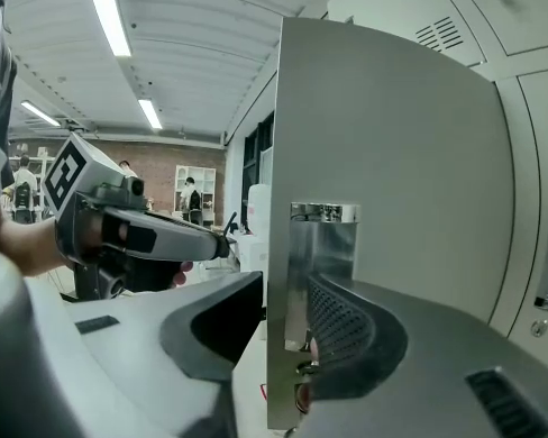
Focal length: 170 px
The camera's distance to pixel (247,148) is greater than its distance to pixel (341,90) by 3.65 m.
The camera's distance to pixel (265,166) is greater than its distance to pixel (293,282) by 2.75 m.
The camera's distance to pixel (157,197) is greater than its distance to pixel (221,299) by 3.91 m.
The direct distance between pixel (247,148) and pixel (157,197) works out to 2.67 m.
